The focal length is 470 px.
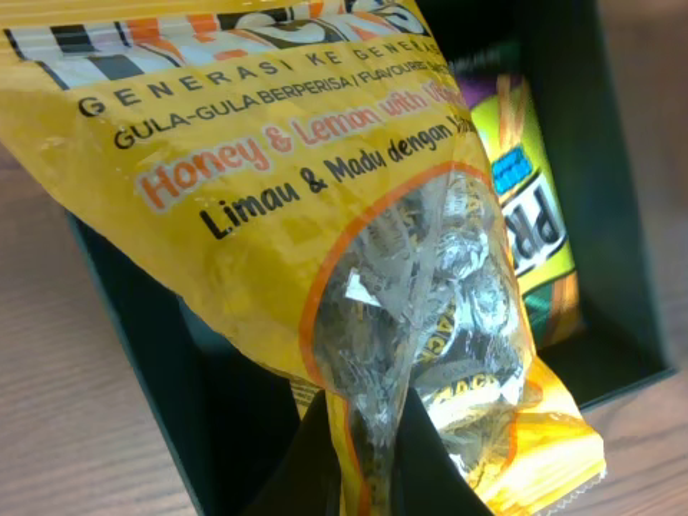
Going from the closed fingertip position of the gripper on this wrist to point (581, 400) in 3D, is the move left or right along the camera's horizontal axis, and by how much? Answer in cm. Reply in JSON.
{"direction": "right", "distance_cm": 9.4}

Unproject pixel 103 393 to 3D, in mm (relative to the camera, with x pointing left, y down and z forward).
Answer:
(120, 68, 236)

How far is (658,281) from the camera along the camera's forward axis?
26.9cm

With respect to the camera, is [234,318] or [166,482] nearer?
[234,318]

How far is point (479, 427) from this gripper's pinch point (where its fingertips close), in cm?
3.4

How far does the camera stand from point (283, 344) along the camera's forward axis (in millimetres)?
74

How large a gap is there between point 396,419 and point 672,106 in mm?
279

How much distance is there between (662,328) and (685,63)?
0.167m

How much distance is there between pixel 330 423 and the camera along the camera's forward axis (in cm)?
6.9

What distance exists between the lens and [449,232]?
97mm

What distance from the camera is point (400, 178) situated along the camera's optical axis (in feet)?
0.299

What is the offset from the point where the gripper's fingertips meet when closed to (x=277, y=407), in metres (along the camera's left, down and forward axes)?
(0.037, 0.043, 0.145)

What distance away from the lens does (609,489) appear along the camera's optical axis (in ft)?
0.937

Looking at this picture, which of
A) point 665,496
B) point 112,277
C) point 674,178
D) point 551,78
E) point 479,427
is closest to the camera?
point 479,427

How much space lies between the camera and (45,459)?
0.777 feet

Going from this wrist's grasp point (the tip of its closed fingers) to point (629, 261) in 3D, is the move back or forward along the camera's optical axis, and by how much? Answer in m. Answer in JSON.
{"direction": "forward", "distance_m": 0.088}

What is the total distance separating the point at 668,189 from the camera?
0.262 m

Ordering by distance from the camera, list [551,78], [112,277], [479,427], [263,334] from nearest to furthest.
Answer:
[263,334], [479,427], [112,277], [551,78]

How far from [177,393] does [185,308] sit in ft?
0.189

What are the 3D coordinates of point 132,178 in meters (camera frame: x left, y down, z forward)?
(0.034, -0.013, 0.077)

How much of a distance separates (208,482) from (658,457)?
0.276 meters

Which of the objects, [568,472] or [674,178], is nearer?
[568,472]

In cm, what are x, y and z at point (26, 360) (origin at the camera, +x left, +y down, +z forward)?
(15.4, 5.0, 22.9)

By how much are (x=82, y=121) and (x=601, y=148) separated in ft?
0.583

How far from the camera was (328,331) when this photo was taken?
0.073 metres

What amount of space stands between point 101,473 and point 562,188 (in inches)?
10.57

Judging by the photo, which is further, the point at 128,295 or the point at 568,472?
the point at 128,295
